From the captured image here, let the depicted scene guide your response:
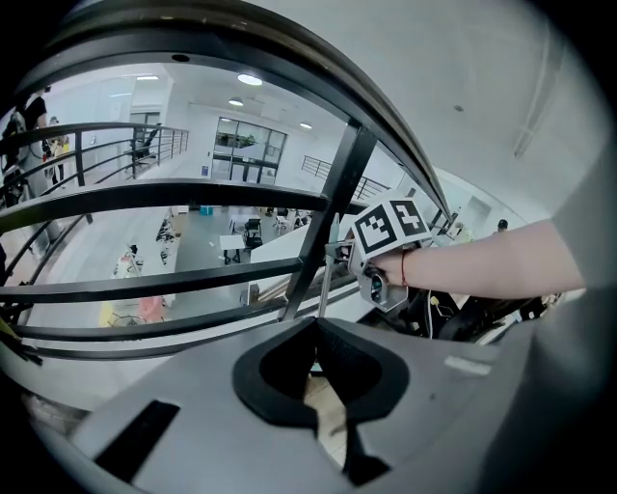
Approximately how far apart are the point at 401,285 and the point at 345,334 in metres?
0.16

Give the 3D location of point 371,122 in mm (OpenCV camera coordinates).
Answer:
(106, -220, 201)

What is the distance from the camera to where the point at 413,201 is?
7.02 inches

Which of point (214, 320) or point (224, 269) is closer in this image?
point (224, 269)

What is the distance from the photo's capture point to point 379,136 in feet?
0.76

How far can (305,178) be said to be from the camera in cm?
626.2

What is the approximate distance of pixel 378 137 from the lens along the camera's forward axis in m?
0.23

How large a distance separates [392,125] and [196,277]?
0.49 m

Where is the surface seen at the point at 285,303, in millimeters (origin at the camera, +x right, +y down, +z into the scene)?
(-88, 195, 478)

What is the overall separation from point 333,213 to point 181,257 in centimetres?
491.8

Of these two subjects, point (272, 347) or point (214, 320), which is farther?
point (214, 320)

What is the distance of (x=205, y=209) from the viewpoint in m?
4.93

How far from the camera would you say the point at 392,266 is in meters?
0.19

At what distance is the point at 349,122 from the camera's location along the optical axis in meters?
0.21

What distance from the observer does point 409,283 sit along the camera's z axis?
0.18 metres

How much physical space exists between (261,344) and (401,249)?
202mm

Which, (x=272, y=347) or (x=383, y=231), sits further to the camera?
(x=383, y=231)
